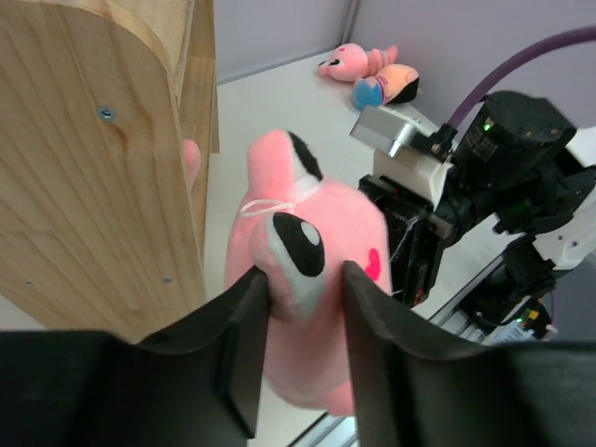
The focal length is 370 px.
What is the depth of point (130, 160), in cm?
23.4
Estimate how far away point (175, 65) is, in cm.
22.7
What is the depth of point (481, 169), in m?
0.285
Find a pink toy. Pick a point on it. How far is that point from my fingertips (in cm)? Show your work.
Where the fingertips would meet: at (304, 271), depth ≈ 14.9 cm
Pink toy: at (348, 64), depth ≈ 90.6 cm
Ahead = object depth - fingertip depth = 90.6 - 14.9 = 75.7 cm
Right of the fingertips ≈ 11.4 cm
Down from the fingertips ≈ -41.8 cm
Straight-line distance = √(ahead² + right² + down²) = √(75.7² + 11.4² + (-41.8)²) = 87.2 cm
